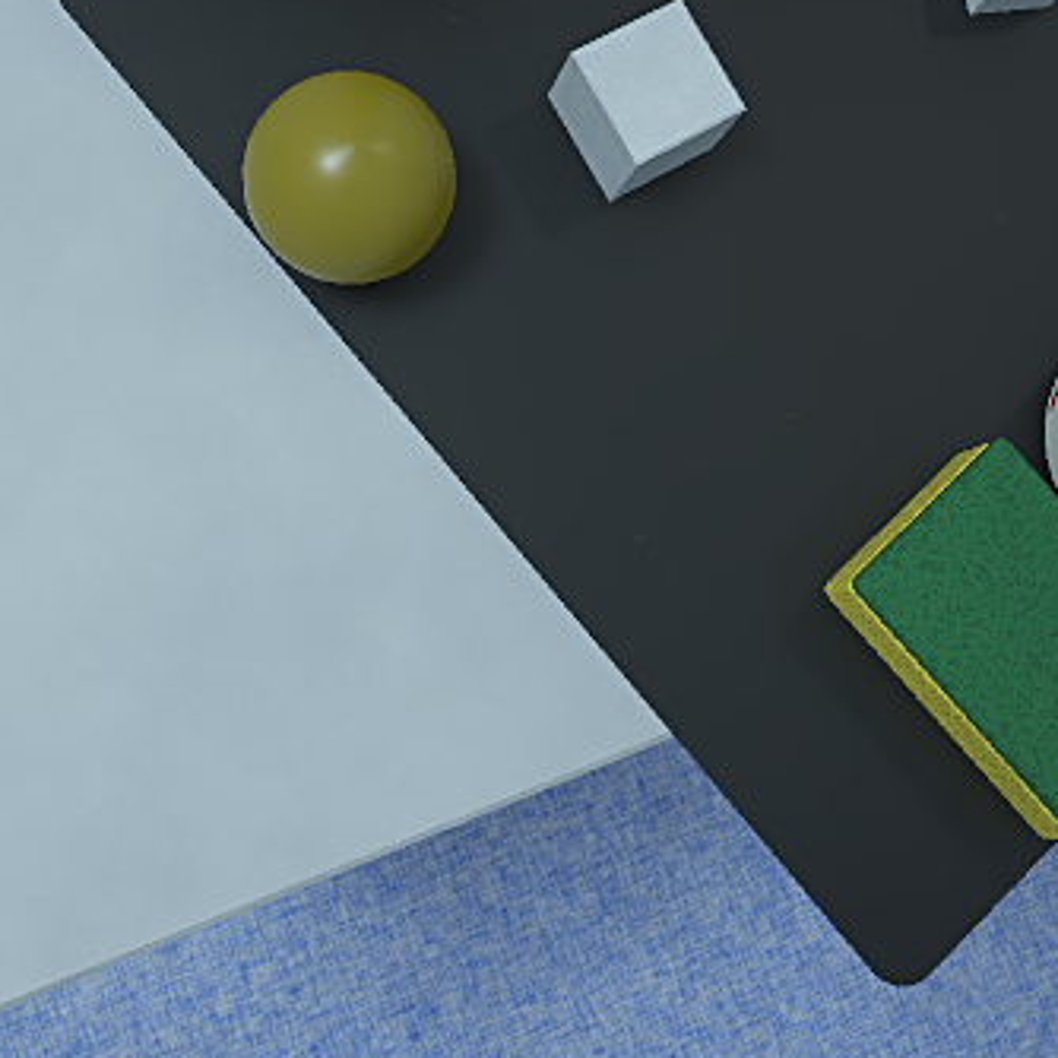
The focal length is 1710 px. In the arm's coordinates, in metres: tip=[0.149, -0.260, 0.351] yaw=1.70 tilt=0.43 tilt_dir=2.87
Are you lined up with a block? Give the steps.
Block: at (644, 99)
Spot straight below the gripper: (311, 783)
Offset right in the picture ≈ 0.085 m
Offset up in the picture ≈ 0.183 m
Picture right, in the arm's axes = (cos(yaw), sin(yaw)) = (cos(1.70), sin(1.70)) = (-0.129, 0.992)
Picture up, in the arm's axes = (-sin(yaw), cos(yaw)) = (-0.992, -0.129)
Move = offset right · picture right + offset up · picture up = 0.085 · (-0.129, 0.992) + 0.183 · (-0.992, -0.129) = (-0.193, 0.061) m
Target = tip + move = (0.149, -0.260) + (-0.193, 0.061) = (-0.044, -0.199) m
Length of the move = √((-0.193)² + 0.061²) = 0.202 m
Lined up (within 0.02 m)? 0.202 ≥ 0.02, so no
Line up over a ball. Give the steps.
Ball: at (350, 175)
Spot straight below the gripper: (311, 783)
Offset right in the picture ≈ 0.003 m
Offset up in the picture ≈ 0.150 m
Picture right, in the arm's axes = (cos(yaw), sin(yaw)) = (cos(1.70), sin(1.70)) = (-0.129, 0.992)
Picture up, in the arm's axes = (-sin(yaw), cos(yaw)) = (-0.992, -0.129)
Move = offset right · picture right + offset up · picture up = 0.003 · (-0.129, 0.992) + 0.150 · (-0.992, -0.129) = (-0.149, -0.016) m
Target = tip + move = (0.149, -0.260) + (-0.149, -0.016) = (0.000, -0.276) m
Length of the move = √((-0.149)² + (-0.016)²) = 0.150 m
Lined up already (within 0.02 m)? 0.150 ≥ 0.02, so no
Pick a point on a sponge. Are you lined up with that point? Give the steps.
Sponge: at (1027, 644)
Spot straight below the gripper: (311, 783)
Offset right in the picture ≈ 0.193 m
Offset up in the picture ≈ 0.034 m
Picture right, in the arm's axes = (cos(yaw), sin(yaw)) = (cos(1.70), sin(1.70)) = (-0.129, 0.992)
Picture up, in the arm's axes = (-sin(yaw), cos(yaw)) = (-0.992, -0.129)
Move = offset right · picture right + offset up · picture up = 0.193 · (-0.129, 0.992) + 0.034 · (-0.992, -0.129) = (-0.059, 0.187) m
Target = tip + move = (0.149, -0.260) + (-0.059, 0.187) = (0.090, -0.073) m
Length of the move = √((-0.059)² + 0.187²) = 0.196 m
Lined up (within 0.02 m)? 0.196 ≥ 0.02, so no
